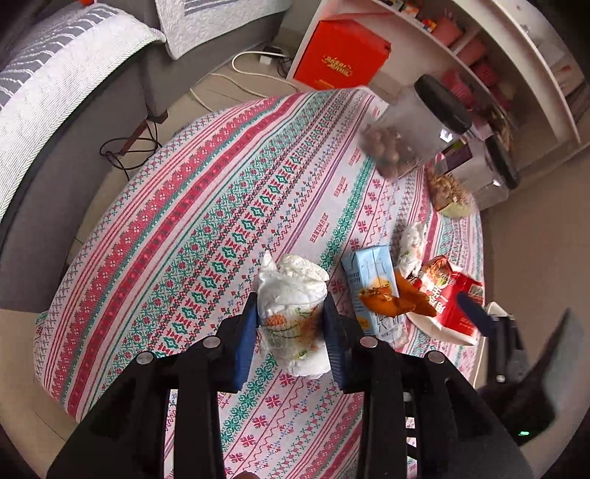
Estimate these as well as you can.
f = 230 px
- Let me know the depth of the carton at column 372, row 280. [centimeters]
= 22.7
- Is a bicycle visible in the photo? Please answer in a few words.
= No, there is not.
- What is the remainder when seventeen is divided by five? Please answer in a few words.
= The remainder is two.
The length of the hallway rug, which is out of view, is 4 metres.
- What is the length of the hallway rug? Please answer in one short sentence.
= The hallway rug is 4 metres long.
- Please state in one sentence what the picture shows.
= A black two-fingered gripper holds a crumpled white item with a printed design above a cloth-covered table bearing jars, packets and other items, with grey upholstered furniture nearby.
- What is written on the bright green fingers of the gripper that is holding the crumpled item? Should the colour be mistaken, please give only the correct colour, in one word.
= Black
